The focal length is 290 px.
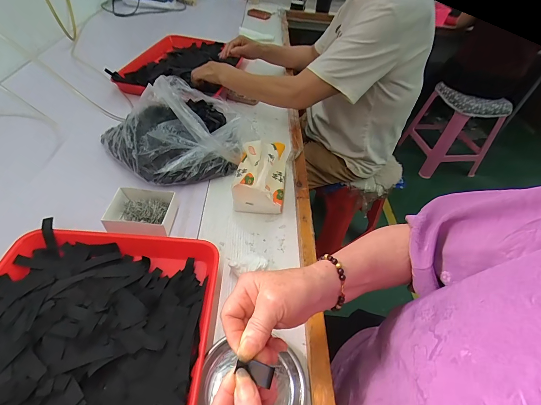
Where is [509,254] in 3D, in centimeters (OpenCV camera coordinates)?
(22.3, 4.9, 26.8)

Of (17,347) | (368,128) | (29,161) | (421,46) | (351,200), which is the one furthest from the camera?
(351,200)

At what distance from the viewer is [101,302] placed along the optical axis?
382 millimetres

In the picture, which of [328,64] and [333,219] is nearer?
[328,64]

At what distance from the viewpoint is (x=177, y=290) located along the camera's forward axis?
1.354 ft

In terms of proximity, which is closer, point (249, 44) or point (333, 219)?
point (249, 44)

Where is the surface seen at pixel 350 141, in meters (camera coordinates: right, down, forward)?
(0.225, -0.174, 0.813)

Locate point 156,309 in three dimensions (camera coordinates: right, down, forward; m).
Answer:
(-0.154, 0.146, 0.390)

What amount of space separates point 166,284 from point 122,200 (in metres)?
0.180

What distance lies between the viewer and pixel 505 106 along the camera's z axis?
1.358 metres

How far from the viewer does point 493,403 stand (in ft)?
0.630

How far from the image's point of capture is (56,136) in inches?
24.24

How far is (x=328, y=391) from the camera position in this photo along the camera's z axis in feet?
1.096

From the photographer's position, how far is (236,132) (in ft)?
2.090

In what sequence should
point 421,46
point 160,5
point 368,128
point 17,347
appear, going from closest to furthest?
point 17,347 < point 421,46 < point 368,128 < point 160,5

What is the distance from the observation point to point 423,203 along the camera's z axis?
1.687m

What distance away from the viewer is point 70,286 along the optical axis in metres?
0.404

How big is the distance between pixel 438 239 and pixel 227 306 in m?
0.251

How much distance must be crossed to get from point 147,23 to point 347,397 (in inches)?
61.78

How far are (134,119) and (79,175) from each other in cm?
15.3

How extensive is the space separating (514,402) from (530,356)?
0.033 meters

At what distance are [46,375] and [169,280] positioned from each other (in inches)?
6.51

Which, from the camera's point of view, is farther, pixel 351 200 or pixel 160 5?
pixel 160 5
